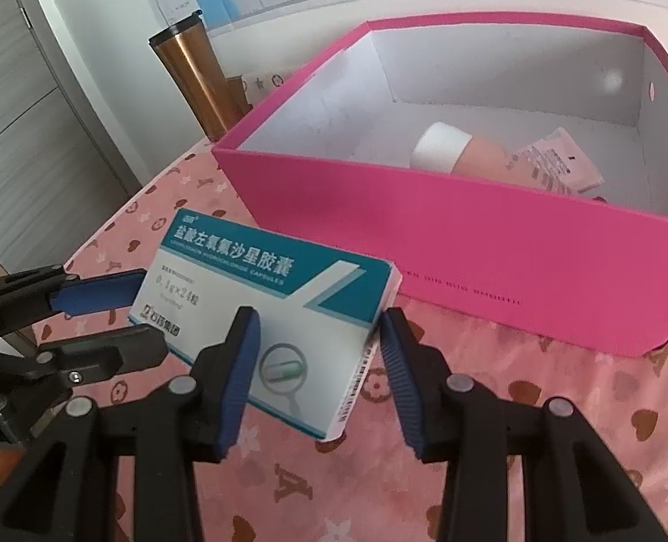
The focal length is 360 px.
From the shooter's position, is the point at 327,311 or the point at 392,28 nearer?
the point at 327,311

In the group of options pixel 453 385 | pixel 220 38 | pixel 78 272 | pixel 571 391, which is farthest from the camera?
pixel 220 38

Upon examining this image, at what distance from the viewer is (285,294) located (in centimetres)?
12.9

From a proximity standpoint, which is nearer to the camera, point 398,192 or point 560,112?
point 398,192

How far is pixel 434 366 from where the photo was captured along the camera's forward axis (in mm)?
88

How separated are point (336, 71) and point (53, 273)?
285 mm

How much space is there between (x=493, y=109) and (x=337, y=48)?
17.1cm

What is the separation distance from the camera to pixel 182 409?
0.071m

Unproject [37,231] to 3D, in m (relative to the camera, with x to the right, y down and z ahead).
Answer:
(-1.152, -0.115, 1.024)

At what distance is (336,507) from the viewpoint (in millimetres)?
154

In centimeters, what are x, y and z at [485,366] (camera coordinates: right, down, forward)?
(8.4, 5.4, 18.0)

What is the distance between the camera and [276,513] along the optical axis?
157 millimetres

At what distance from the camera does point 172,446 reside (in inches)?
2.34

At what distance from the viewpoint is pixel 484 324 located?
0.196 metres

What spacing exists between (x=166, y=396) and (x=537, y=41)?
1.169 ft

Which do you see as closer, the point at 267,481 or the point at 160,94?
the point at 267,481

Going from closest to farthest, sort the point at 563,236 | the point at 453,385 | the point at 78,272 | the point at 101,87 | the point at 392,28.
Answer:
the point at 453,385 < the point at 563,236 < the point at 392,28 < the point at 78,272 < the point at 101,87

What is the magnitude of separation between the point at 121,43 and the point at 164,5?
34.8cm

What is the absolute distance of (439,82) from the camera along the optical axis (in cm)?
32.6

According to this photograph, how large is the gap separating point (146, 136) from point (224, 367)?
127.9 centimetres

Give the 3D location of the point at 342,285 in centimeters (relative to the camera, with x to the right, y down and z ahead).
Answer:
(0.3, 0.5, 12.2)

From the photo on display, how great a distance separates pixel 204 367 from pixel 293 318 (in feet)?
0.145

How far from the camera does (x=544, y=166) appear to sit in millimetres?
187
